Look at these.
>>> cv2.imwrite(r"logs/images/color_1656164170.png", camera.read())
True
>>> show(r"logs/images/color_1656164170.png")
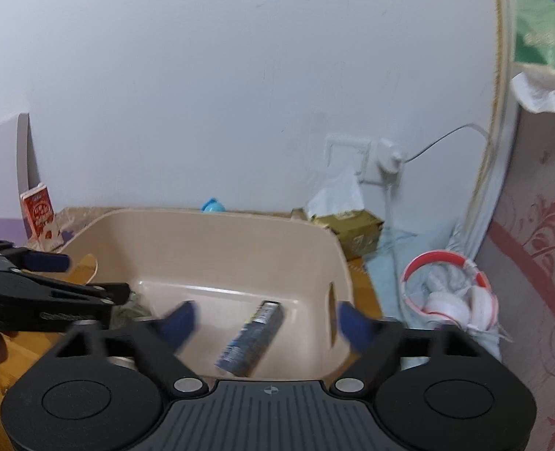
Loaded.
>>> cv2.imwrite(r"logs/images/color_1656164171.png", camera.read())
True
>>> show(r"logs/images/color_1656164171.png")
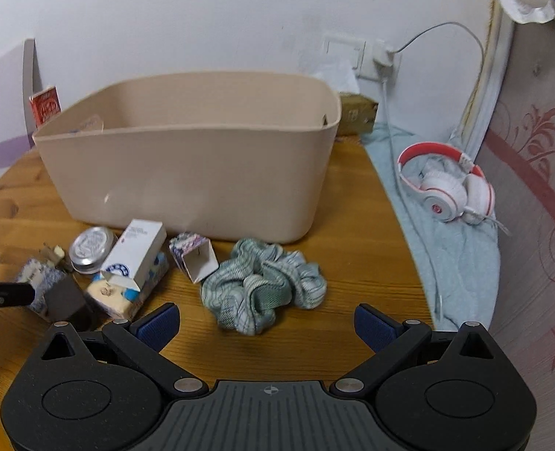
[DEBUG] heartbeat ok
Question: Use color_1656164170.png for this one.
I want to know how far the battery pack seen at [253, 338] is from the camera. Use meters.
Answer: 0.278 metres

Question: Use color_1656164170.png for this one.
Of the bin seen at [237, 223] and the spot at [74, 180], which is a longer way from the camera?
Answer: The spot at [74, 180]

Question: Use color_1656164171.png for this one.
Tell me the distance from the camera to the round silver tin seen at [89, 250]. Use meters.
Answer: 0.205 metres

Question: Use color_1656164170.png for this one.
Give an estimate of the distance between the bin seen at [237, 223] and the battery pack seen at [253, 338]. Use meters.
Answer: 0.134 metres

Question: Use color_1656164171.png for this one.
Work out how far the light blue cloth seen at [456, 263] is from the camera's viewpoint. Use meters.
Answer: 0.388 metres

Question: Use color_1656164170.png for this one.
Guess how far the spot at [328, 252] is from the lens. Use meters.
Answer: 0.294 metres

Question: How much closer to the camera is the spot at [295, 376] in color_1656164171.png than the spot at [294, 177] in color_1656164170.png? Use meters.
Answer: 0.398 metres

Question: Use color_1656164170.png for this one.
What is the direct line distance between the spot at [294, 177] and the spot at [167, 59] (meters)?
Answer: 0.365 metres

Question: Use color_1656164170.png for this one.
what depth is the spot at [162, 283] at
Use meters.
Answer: 0.363 metres

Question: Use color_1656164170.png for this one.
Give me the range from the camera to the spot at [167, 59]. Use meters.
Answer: 0.443 metres

